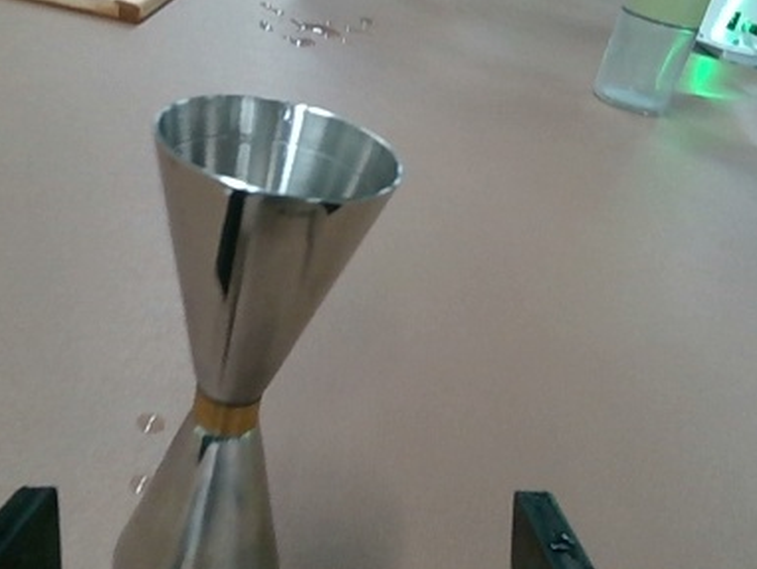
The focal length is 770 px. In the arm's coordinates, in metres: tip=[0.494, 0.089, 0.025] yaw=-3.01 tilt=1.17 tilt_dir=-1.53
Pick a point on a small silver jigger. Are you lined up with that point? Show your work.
Small silver jigger: pixel (201, 562)
Where the gripper would land if lowered vertically: (290, 504)
Offset right in the picture: about -0.017 m
Offset up in the picture: about 0.007 m, after correcting for the viewing angle (in raw pixels, the point is below the landing spot)
Picture right, in the arm's axes = (cos(yaw), sin(yaw)) = (cos(-3.01), sin(-3.01)) = (-0.991, -0.131)
Picture up, in the arm's axes = (-sin(yaw), cos(yaw)) = (0.131, -0.991)
Move = offset right * picture right + offset up * picture up = -0.017 * (-0.991, -0.131) + 0.007 * (0.131, -0.991) = (0.018, -0.005) m
Target = tip + move = (0.494, 0.089) + (0.018, -0.005) = (0.512, 0.084) m
Distance to move = sqrt(0.018^2 + (-0.005)^2) = 0.019 m
Lined up (within 0.02 m)? 0.019 < 0.02, so yes
